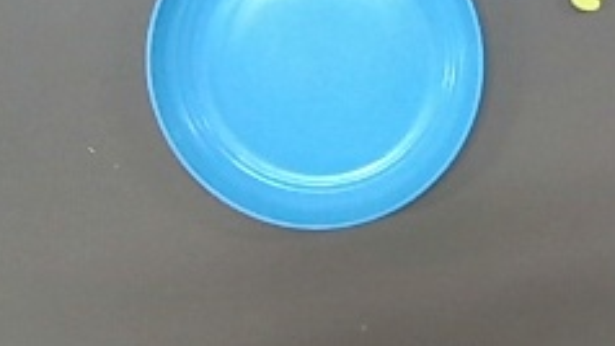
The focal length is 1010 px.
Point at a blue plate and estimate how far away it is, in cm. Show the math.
Pixel: (319, 63)
Edges: (148, 61), (484, 61)
Apparent size = 484 - 148 = 336 px
Actual size ≈ 19.7 cm
Depth = focal length × actual size / apparent size = 1010 × 19.7 / 336 = 59.2 cm
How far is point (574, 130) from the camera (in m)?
0.619
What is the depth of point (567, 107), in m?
0.616
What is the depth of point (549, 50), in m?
0.612
